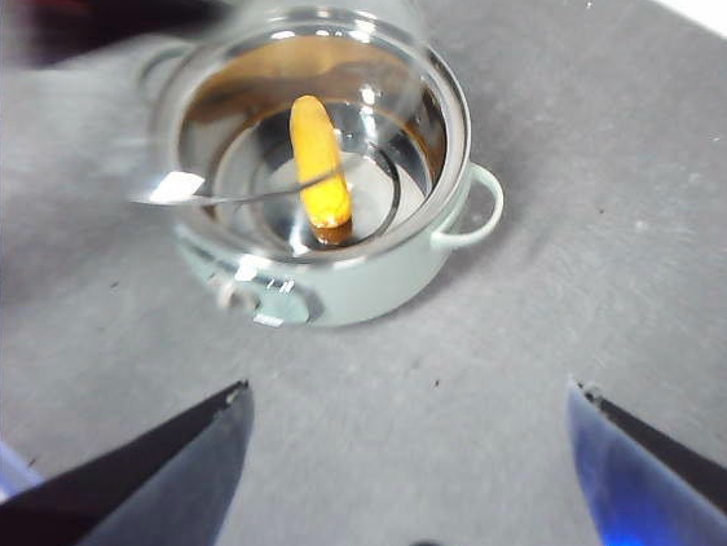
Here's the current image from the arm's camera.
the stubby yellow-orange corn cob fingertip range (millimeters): 354
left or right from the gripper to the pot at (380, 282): left
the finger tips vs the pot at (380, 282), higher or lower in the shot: lower
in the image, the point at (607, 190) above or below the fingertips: above
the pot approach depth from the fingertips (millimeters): 291
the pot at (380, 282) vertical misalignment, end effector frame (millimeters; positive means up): -84
